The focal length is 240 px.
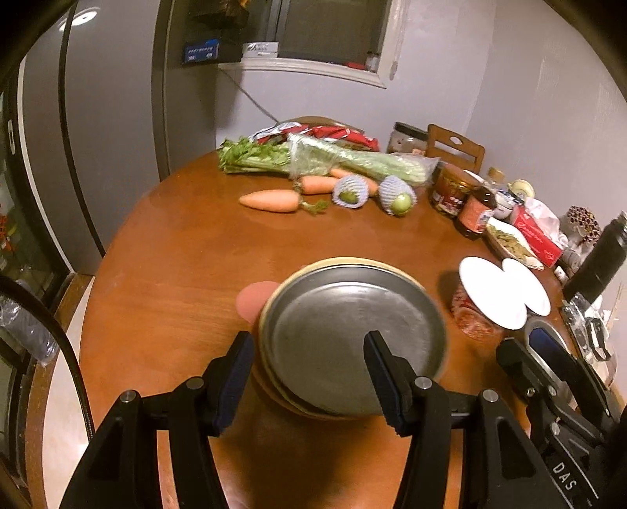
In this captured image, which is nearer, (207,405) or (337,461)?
(207,405)

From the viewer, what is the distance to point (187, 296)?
0.218 meters

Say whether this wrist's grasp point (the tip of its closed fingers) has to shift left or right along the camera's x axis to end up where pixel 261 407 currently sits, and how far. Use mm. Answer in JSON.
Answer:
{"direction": "left", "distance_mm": 38}

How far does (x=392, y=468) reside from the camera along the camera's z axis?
0.134 metres

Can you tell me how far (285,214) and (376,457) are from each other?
0.315 meters

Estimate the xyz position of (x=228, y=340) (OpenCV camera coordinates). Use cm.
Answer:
(-7.2, 5.8, 19.5)

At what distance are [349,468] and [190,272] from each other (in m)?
0.242

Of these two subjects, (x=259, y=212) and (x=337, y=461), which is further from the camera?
(x=259, y=212)

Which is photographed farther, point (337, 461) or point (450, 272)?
point (450, 272)

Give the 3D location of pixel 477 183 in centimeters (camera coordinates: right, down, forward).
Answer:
(34.7, -18.8, 38.6)

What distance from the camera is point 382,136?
1.228 m

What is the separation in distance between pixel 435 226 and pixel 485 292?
201 millimetres

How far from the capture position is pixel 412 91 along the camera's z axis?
3.265ft

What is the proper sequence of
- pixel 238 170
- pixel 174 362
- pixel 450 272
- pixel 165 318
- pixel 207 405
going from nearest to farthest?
pixel 207 405
pixel 174 362
pixel 165 318
pixel 450 272
pixel 238 170

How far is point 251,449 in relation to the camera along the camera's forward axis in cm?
13.6

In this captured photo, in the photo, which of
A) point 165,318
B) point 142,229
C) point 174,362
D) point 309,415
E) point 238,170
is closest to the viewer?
point 309,415

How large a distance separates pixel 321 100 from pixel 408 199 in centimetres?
108.8

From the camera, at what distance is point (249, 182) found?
1.311 ft

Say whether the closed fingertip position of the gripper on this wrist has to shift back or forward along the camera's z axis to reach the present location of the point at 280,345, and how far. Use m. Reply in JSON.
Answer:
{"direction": "forward", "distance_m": 0.043}

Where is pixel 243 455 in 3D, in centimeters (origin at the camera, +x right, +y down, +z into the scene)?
(-4.9, 13.1, 13.1)

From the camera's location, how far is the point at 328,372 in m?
0.157

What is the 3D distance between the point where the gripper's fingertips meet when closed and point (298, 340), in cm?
5.2

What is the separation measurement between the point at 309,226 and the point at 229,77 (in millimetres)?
1203

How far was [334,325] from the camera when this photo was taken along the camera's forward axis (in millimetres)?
191

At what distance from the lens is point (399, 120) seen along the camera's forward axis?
1.142 m

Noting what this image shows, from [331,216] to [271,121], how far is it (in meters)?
1.116

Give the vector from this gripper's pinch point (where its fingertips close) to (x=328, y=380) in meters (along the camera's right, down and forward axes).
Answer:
(0.012, 0.038, 0.021)
